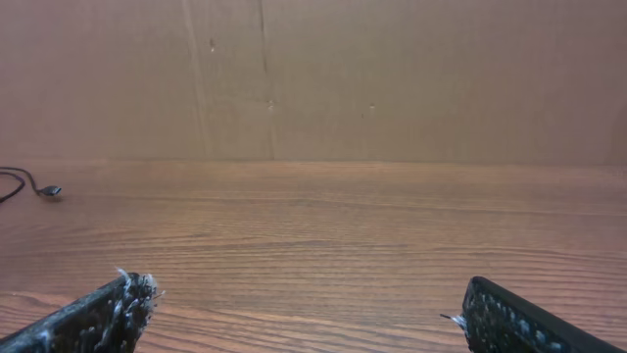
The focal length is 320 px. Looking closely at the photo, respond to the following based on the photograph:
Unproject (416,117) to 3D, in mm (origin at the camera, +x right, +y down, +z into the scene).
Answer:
(195, -106, 583)

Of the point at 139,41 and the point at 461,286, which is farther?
the point at 139,41

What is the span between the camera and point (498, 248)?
1.242 feet

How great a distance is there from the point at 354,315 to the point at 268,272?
10.9 centimetres

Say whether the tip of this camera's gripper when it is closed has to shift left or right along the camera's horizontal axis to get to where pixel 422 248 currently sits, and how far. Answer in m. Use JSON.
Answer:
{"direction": "right", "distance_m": 0.137}

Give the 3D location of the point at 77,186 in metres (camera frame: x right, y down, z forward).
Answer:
(-0.433, 0.022, 0.586)

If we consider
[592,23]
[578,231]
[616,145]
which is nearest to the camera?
[578,231]

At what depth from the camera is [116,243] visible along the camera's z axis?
424 mm

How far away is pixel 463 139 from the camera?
58.8 centimetres

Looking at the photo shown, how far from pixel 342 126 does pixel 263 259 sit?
0.32m

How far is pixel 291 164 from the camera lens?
63.4 cm

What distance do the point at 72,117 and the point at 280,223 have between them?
562mm

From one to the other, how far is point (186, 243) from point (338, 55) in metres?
0.39

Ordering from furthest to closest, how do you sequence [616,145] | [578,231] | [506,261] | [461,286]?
1. [616,145]
2. [578,231]
3. [506,261]
4. [461,286]

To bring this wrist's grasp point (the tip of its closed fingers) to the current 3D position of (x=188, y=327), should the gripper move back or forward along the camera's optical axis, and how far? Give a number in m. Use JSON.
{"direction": "forward", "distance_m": 0.204}

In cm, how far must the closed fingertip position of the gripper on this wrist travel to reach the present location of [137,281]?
4.8

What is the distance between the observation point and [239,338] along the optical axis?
0.941 ft

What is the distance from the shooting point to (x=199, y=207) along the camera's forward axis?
0.50m

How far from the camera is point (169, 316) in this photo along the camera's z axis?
0.31 m

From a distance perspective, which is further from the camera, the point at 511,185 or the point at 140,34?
the point at 140,34

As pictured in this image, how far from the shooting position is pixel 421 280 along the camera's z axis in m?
0.34

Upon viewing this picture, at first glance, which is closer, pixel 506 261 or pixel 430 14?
pixel 506 261

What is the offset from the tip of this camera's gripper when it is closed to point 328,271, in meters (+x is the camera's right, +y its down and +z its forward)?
(0.021, 0.074, 0.265)

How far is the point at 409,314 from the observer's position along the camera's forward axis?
302 millimetres

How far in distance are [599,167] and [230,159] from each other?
693mm

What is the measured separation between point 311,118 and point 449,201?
289mm

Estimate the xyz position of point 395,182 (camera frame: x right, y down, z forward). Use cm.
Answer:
(14.5, 1.3, 54.4)
